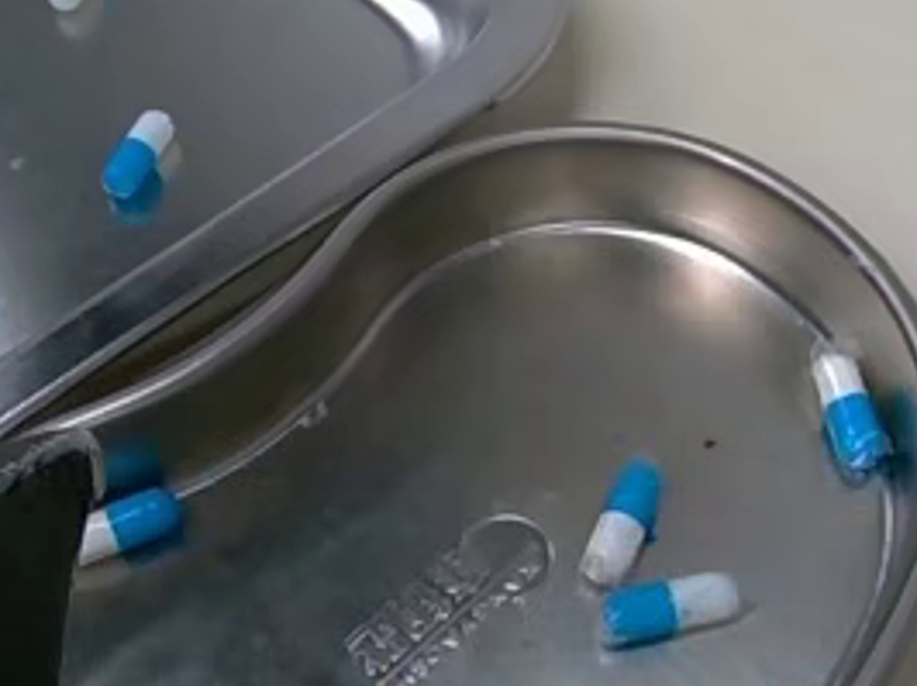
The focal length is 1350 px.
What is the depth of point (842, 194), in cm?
24.2
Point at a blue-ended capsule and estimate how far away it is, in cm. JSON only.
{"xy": [860, 442], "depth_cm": 20.7}
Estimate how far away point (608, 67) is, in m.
0.26
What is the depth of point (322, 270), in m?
0.22
